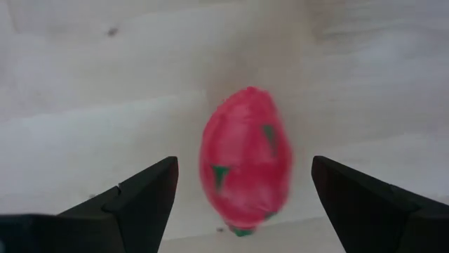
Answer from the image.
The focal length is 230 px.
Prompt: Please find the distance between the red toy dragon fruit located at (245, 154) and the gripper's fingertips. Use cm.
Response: 1.0

